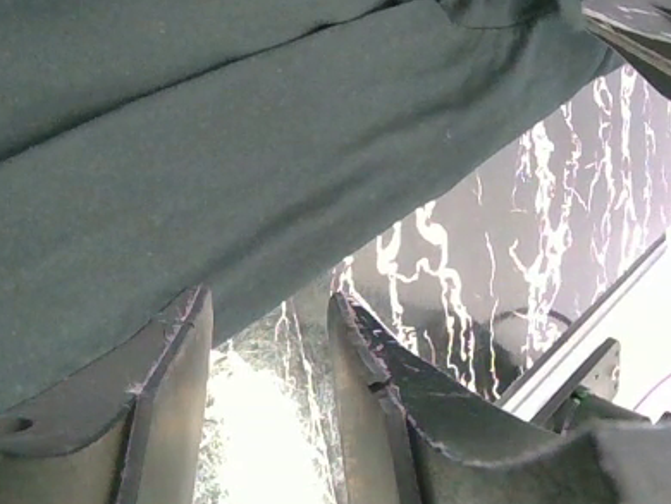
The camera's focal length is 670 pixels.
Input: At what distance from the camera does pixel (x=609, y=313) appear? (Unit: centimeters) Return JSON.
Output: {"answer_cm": 67}
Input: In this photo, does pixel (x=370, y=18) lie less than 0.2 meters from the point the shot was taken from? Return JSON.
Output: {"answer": false}
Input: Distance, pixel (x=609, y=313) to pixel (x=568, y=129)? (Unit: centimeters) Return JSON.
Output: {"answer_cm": 22}
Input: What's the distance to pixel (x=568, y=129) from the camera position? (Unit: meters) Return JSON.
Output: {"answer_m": 0.53}
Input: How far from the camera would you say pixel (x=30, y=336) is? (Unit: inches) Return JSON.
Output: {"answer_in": 10}
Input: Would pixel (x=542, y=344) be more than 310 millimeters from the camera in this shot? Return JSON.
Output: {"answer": true}
